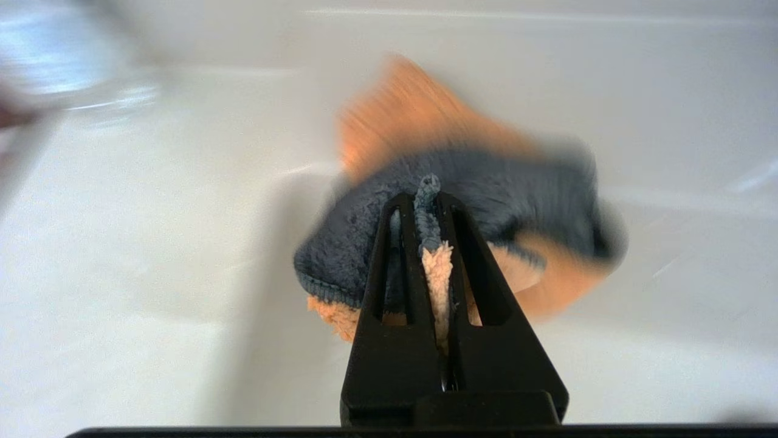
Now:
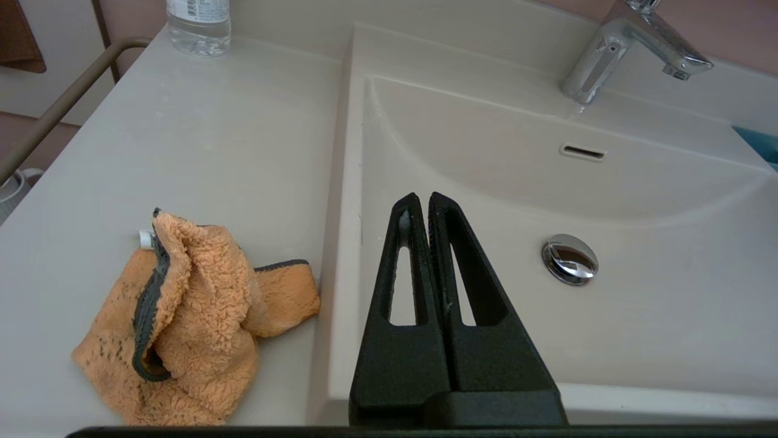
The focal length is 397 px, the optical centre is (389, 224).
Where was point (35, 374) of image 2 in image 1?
out of view
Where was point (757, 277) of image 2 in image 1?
out of view
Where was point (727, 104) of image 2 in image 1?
out of view
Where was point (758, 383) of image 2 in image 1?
out of view
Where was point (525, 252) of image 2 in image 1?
out of view
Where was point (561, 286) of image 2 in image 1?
out of view
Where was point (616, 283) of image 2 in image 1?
out of view
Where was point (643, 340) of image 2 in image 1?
out of view
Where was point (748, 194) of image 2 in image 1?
out of view
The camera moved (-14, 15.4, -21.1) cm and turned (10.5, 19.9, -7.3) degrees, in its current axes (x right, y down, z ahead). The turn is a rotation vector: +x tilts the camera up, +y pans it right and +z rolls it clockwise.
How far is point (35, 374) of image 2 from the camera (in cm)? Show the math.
Same point in image 1: out of view, so can't triangulate
Estimated depth ≈ 23.3 cm
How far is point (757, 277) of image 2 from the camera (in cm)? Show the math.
Same point in image 1: out of view, so can't triangulate
Estimated depth ≈ 48.5 cm
